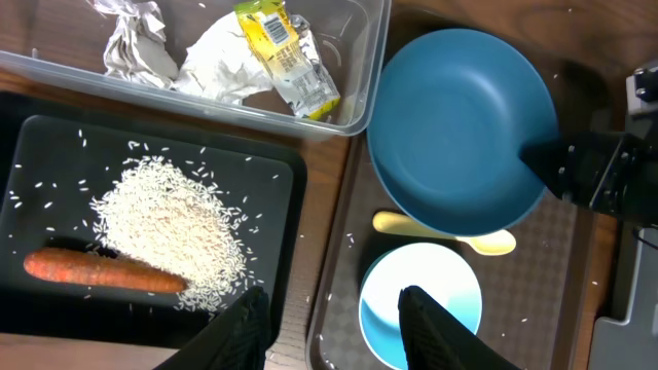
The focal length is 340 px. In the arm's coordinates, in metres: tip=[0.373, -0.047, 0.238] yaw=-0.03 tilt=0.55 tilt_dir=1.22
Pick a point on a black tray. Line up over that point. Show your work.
Black tray: at (121, 317)
Where the gripper would land: (283, 233)
Offset right in the image ≈ -0.146 m
Offset up in the image ≈ -0.076 m
Image right, in the arm's axes = (cos(yaw), sin(yaw)) = (cos(-0.03), sin(-0.03)) = (1.000, -0.030)
Image up, in the arm's axes = (-sin(yaw), cos(yaw)) = (0.030, 1.000)
Move = offset right · image right + offset up · image up = -0.146 · (1.000, -0.030) + (-0.076) · (0.030, 1.000) = (-0.148, -0.072) m
Target = tip + move = (0.373, -0.047) + (-0.148, -0.072) = (0.225, -0.119) m
Distance to move = √((-0.148)² + (-0.072)²) = 0.165 m
Lined up to begin with (within 0.02 m)? 0.165 ≥ 0.02, so no
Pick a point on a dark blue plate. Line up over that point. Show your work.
Dark blue plate: at (465, 108)
Where the gripper would land: (283, 233)
Offset right in the image ≈ 0.197 m
Offset up in the image ≈ 0.139 m
Image right, in the arm's axes = (cos(yaw), sin(yaw)) = (cos(-0.03), sin(-0.03)) = (1.000, -0.030)
Image up, in the arm's axes = (-sin(yaw), cos(yaw)) = (0.030, 1.000)
Move = offset right · image right + offset up · image up = 0.197 · (1.000, -0.030) + 0.139 · (0.030, 1.000) = (0.201, 0.133) m
Target = tip + move = (0.373, -0.047) + (0.201, 0.133) = (0.574, 0.086) m
Distance to move = √(0.201² + 0.133²) = 0.241 m
Lined up to begin with (within 0.02 m)? 0.241 ≥ 0.02, so no
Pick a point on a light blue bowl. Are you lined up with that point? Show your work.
Light blue bowl: at (424, 265)
Where the gripper would land: (283, 233)
Offset right in the image ≈ 0.141 m
Offset up in the image ≈ -0.031 m
Image right, in the arm's axes = (cos(yaw), sin(yaw)) = (cos(-0.03), sin(-0.03)) = (1.000, -0.030)
Image up, in the arm's axes = (-sin(yaw), cos(yaw)) = (0.030, 1.000)
Move = offset right · image right + offset up · image up = 0.141 · (1.000, -0.030) + (-0.031) · (0.030, 1.000) = (0.140, -0.035) m
Target = tip + move = (0.373, -0.047) + (0.140, -0.035) = (0.513, -0.082) m
Distance to move = √(0.140² + (-0.035)²) = 0.144 m
Lined up (within 0.02 m)? 0.144 ≥ 0.02, so no
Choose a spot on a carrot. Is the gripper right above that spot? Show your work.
Carrot: at (56, 265)
Where the gripper would land: (283, 233)
Offset right in the image ≈ -0.192 m
Offset up in the image ≈ -0.026 m
Image right, in the arm's axes = (cos(yaw), sin(yaw)) = (cos(-0.03), sin(-0.03)) = (1.000, -0.030)
Image up, in the arm's axes = (-sin(yaw), cos(yaw)) = (0.030, 1.000)
Move = offset right · image right + offset up · image up = -0.192 · (1.000, -0.030) + (-0.026) · (0.030, 1.000) = (-0.193, -0.020) m
Target = tip + move = (0.373, -0.047) + (-0.193, -0.020) = (0.180, -0.067) m
Distance to move = √((-0.193)² + (-0.020)²) = 0.194 m
Lined up (within 0.02 m)? 0.194 ≥ 0.02, so no
